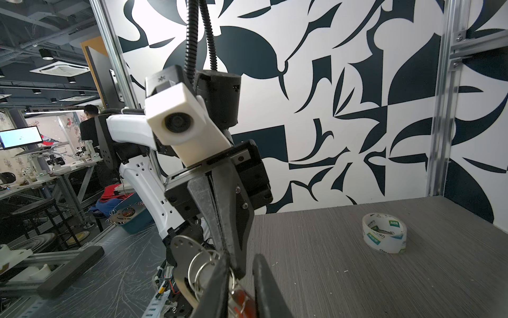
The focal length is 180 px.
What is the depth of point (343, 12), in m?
0.519
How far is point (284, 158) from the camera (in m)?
0.680
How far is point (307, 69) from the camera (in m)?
0.577
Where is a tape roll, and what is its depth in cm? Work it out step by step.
Pixel: (376, 223)
Edge pixels: (382, 251), (385, 214)
Span in the image = √((385 − 382)² + (251 − 214)²) = 37 px
Actual span ≈ 9.7 cm
Distance from the camera = focal length × actual span / span in the image = 180 × 9.7 / 37 = 47.2 cm
